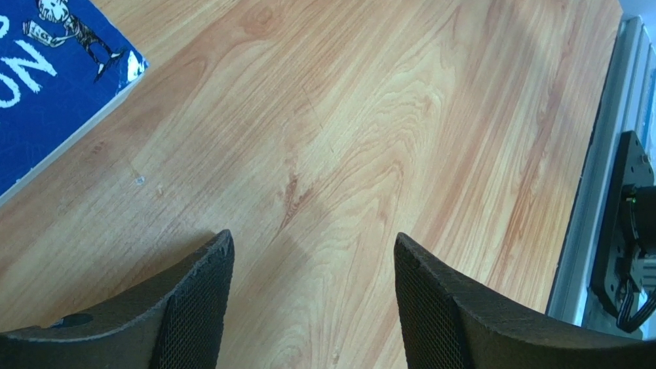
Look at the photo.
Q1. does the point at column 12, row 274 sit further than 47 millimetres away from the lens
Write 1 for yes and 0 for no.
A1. 1

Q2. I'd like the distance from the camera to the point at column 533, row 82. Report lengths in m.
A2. It's roughly 0.335 metres from the lens.

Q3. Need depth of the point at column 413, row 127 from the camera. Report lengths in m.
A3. Roughly 0.231 metres.

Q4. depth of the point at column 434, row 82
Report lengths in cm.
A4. Approximately 24.9 centimetres.

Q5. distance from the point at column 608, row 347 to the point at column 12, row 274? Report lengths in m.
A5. I get 0.133 metres.

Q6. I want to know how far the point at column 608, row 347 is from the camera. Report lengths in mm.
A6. 43 millimetres.

